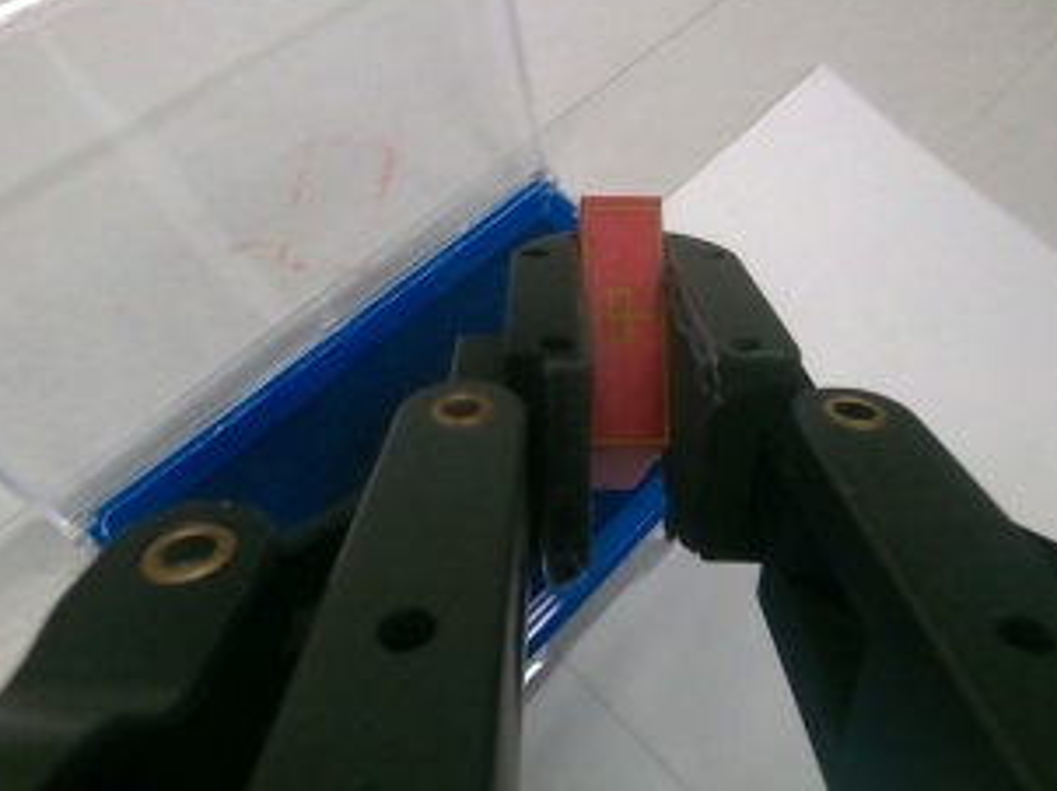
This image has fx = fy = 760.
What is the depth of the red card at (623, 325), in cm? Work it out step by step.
Actual size ~ 4.4 cm
Endpoints: (619, 196), (630, 486)
Apparent size = sqrt((630 - 619)**2 + (486 - 196)**2) = 290 px
Depth = focal length * actual size / apparent size = 760 * 4.4 / 290 = 11.5 cm
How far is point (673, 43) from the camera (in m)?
0.249
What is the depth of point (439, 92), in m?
0.228
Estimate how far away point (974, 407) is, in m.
0.207
